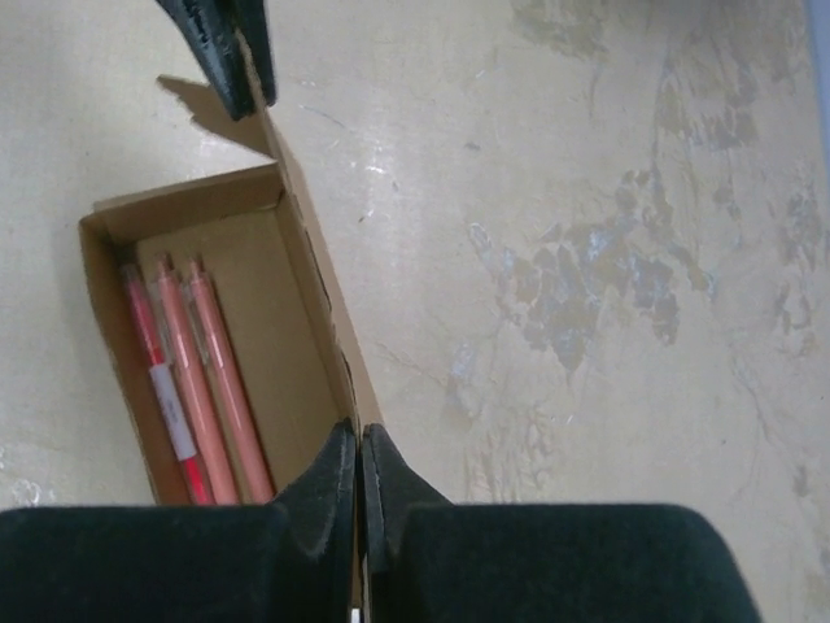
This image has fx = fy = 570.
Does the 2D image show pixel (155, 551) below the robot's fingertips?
yes

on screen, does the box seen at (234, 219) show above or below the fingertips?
above

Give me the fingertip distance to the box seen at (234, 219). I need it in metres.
about 0.197 m

